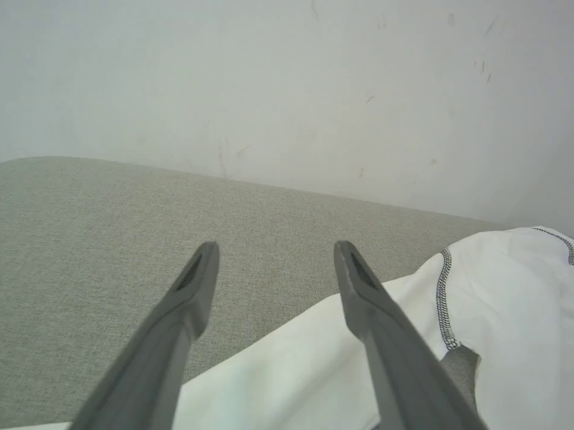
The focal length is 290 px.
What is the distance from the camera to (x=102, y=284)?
209 mm

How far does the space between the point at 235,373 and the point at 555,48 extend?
637mm

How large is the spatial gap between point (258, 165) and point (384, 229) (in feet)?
0.965

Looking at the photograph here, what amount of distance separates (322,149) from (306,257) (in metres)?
0.314

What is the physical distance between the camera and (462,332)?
0.228 meters

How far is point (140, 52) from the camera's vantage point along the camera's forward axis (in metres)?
0.441

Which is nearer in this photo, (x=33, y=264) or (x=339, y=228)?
(x=33, y=264)

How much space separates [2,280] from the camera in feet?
0.657

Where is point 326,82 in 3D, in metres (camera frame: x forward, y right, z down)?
(0.467, 0.064, -0.214)

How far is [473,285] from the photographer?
0.868 feet

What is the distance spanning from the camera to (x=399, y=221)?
0.363m

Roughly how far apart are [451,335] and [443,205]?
0.439 metres

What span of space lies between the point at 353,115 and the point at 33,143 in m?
0.587

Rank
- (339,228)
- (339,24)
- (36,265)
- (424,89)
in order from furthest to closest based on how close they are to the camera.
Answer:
(424,89) > (339,24) > (339,228) > (36,265)

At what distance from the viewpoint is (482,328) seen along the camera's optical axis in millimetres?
231

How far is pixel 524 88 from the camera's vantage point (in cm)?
47.0

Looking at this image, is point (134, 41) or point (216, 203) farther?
point (134, 41)

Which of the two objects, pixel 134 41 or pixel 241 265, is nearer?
pixel 241 265

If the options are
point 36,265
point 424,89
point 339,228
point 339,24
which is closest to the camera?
point 36,265

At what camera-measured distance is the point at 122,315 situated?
0.191 metres

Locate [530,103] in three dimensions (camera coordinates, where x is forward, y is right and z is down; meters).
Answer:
(0.485, 0.420, -0.194)

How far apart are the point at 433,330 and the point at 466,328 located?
0.030 metres

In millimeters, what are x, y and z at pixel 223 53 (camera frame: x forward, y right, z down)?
(443, -99, -250)
